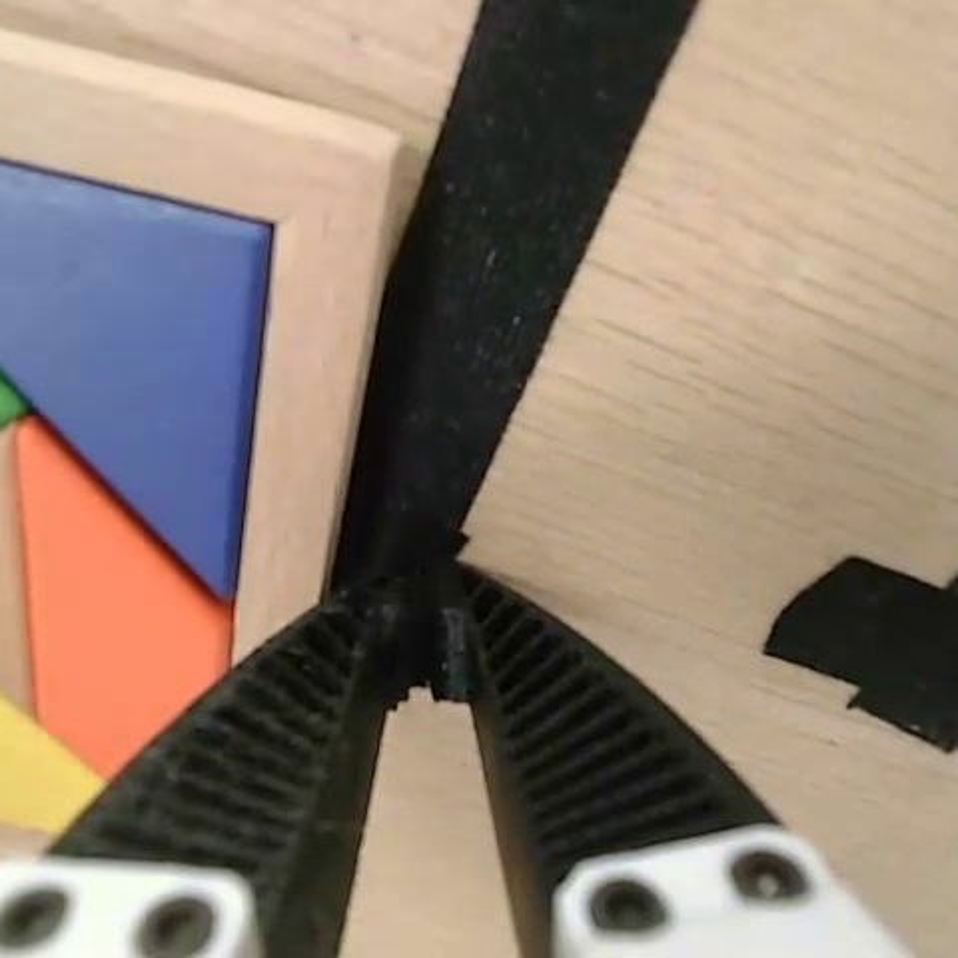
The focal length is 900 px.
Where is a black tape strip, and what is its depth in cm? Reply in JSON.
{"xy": [559, 78], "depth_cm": 8.7}
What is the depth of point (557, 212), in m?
0.094
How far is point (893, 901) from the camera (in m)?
0.148
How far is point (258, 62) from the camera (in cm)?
8.8
